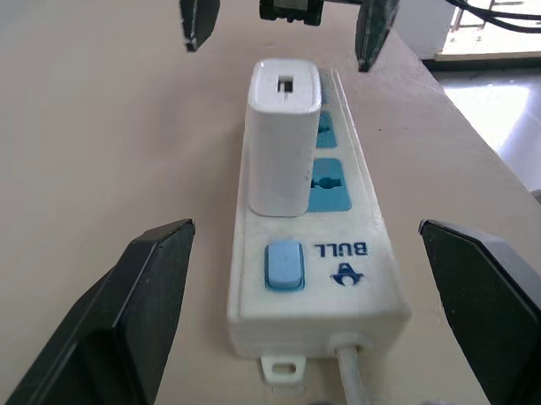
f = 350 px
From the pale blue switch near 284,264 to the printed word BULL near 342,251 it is two centimetres.
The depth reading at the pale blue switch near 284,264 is eleven centimetres.
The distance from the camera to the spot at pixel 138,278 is seven centimetres.
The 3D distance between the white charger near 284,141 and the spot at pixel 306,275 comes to four centimetres.
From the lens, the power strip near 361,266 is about eleven centimetres away.
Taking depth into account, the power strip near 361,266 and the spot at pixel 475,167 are thirteen centimetres apart.
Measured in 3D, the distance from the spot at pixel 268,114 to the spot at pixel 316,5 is thirteen centimetres.
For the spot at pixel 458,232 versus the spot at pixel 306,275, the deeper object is the spot at pixel 306,275.
